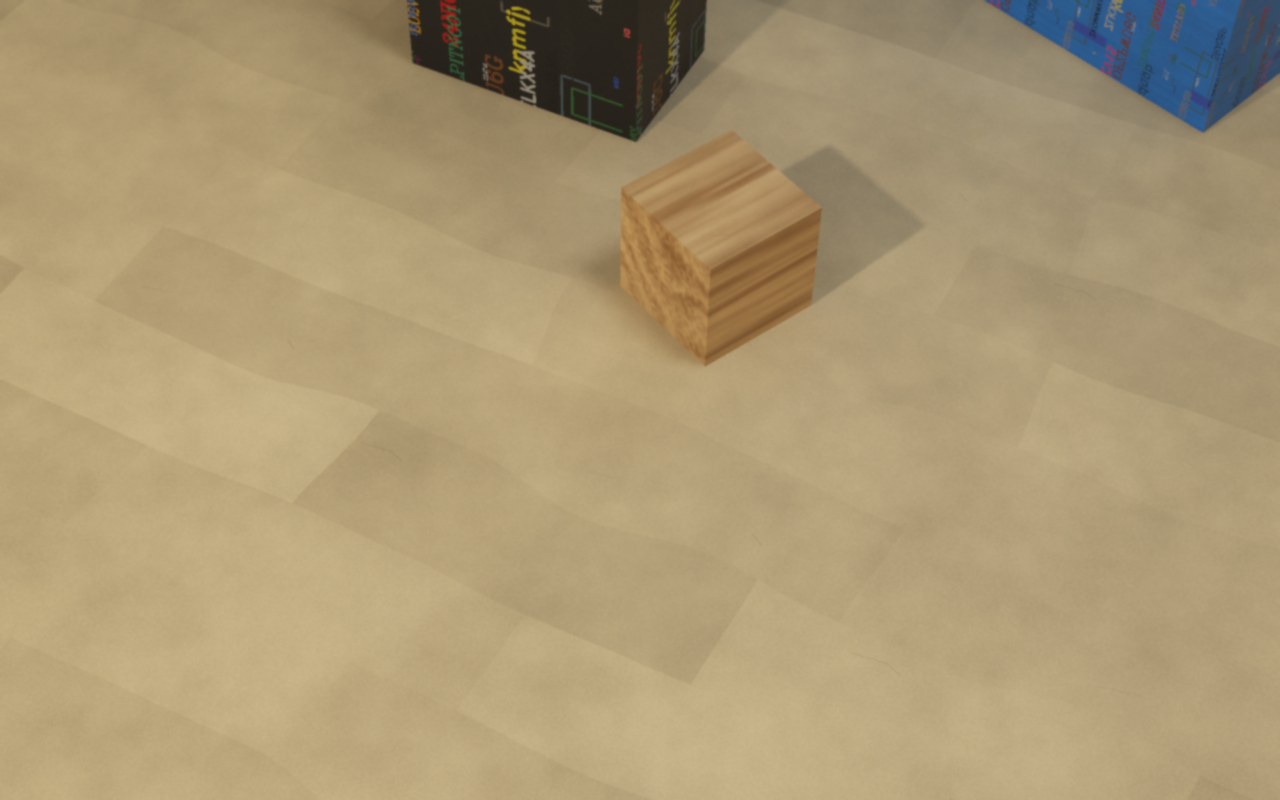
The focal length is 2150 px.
**Question:** What distance is the block located at (718, 246) from the camera at in mm? No need to be exact. Spell it out.
**Answer:** Seven hundred forty-one millimetres

**Question:** At what distance from the camera does the surface at (875, 511) appear in mm? No need to be exact. Spell it out.
**Answer:** Seven hundred thirty-one millimetres

**Question:** How far does the surface at (672, 282) lie from the point of view of this shot in mm? No need to be exact. Spell it out.
**Answer:** Seven hundred sixty-two millimetres

